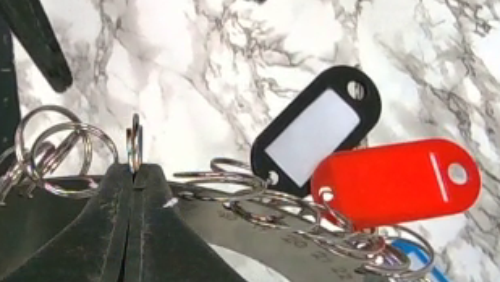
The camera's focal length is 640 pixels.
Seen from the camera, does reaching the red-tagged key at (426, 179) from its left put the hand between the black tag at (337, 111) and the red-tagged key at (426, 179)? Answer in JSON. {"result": "yes"}
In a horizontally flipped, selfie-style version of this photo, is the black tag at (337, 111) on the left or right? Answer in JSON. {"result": "left"}
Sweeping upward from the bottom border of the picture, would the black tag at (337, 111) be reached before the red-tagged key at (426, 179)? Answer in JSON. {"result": "no"}
